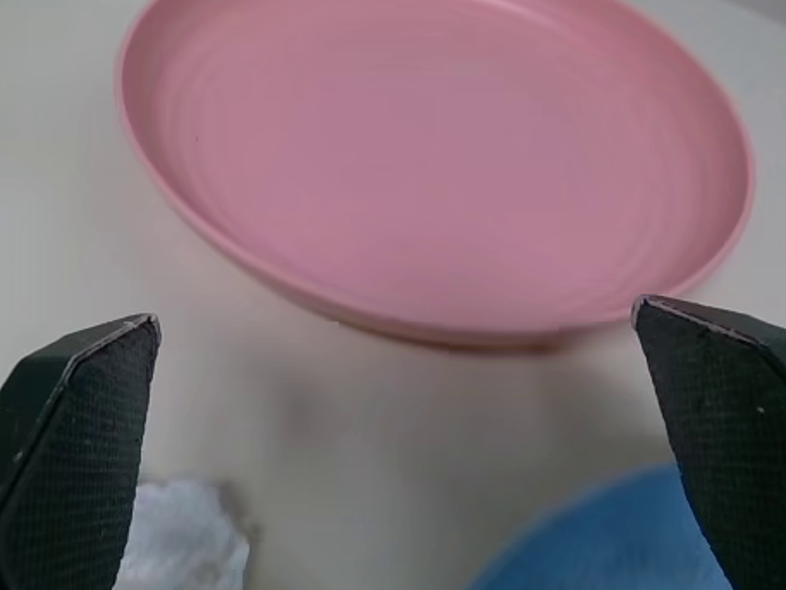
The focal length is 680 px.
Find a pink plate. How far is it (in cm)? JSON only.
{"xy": [432, 135], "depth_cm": 23.5}
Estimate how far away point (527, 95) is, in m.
0.259
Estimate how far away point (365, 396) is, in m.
0.166
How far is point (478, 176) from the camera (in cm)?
22.4
